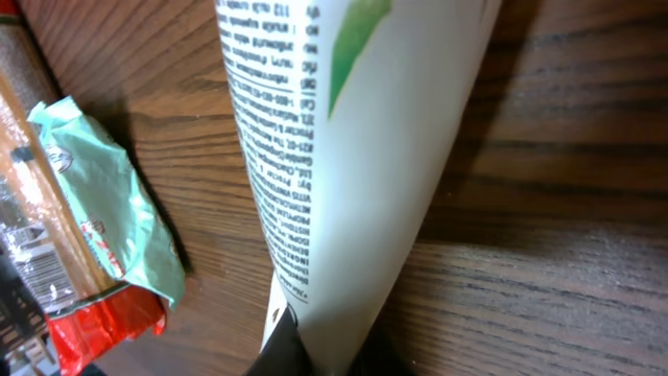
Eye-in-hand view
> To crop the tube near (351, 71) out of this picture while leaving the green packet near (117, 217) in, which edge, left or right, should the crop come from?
right
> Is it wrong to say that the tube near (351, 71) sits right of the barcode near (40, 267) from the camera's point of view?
no
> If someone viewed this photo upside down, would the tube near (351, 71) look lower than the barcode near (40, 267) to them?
yes
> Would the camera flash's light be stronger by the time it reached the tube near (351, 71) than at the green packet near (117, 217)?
yes
